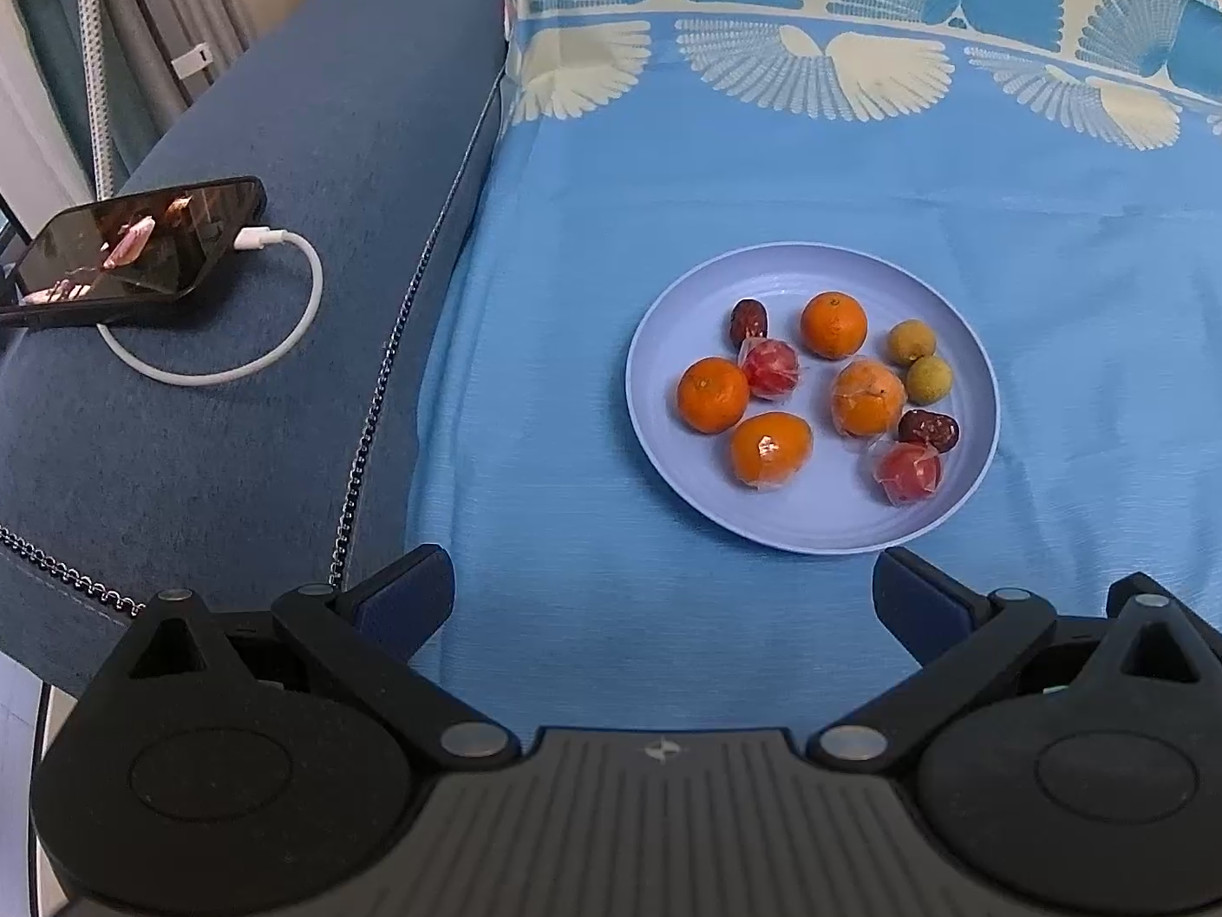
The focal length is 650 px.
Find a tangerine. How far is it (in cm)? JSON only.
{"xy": [713, 389], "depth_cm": 32.0}
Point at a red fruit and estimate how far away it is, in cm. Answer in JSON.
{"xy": [771, 366], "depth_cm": 32.9}
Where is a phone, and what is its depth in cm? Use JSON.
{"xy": [125, 256], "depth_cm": 20.0}
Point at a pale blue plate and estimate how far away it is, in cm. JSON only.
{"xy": [833, 511], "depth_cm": 30.8}
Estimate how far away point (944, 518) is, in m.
0.283
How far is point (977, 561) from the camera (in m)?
0.287
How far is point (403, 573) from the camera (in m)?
0.116
